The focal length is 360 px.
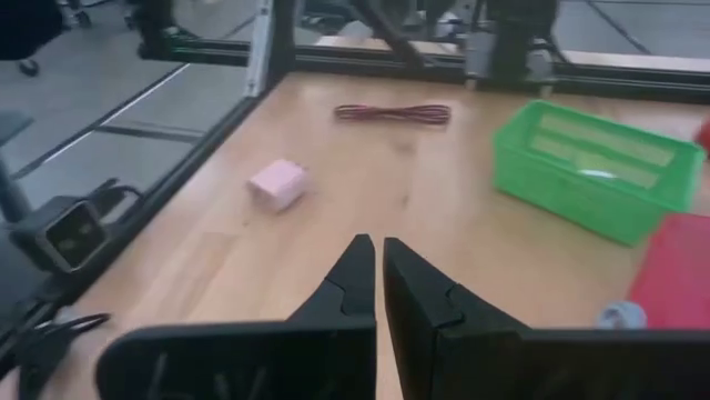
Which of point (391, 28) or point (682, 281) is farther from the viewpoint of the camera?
point (391, 28)

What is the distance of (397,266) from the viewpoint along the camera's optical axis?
0.086 meters

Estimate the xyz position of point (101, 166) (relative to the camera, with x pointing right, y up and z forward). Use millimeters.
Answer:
(-1311, 174, 1854)

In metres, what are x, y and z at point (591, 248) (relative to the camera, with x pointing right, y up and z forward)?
(0.201, -0.041, 0.303)

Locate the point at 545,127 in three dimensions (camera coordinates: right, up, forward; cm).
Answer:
(20.8, 7.9, 39.1)

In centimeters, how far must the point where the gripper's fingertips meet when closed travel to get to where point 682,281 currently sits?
20.4

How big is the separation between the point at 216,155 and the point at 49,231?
188 millimetres

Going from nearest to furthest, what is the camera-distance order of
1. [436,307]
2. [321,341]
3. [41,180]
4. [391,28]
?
[321,341] < [436,307] < [391,28] < [41,180]

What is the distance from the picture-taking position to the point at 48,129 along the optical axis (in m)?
2.104

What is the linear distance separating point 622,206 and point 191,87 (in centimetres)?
280.4

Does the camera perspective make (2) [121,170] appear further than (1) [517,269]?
Yes

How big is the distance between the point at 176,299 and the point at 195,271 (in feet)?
0.087

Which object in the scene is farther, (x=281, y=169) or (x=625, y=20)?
(x=625, y=20)

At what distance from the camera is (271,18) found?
1.781 ft

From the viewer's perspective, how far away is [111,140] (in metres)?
2.044

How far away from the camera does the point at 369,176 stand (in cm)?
38.3

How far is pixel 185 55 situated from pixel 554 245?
645 mm

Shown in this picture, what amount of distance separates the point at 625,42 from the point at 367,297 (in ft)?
12.815

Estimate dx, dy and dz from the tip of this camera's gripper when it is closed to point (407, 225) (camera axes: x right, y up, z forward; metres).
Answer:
(0.038, -0.004, 0.218)

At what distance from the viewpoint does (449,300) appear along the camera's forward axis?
0.227 feet

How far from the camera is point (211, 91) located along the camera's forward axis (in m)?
2.532

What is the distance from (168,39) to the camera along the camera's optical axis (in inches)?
24.72

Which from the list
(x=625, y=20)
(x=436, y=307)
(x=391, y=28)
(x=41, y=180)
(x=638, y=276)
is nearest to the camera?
(x=436, y=307)

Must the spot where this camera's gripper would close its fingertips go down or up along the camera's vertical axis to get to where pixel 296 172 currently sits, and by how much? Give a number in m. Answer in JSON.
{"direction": "up", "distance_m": 0.044}

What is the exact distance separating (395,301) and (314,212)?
0.256 meters

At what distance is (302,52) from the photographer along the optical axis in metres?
0.613

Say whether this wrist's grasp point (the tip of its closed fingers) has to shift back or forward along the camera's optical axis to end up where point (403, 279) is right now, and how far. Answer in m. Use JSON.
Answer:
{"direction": "back", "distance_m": 0.028}
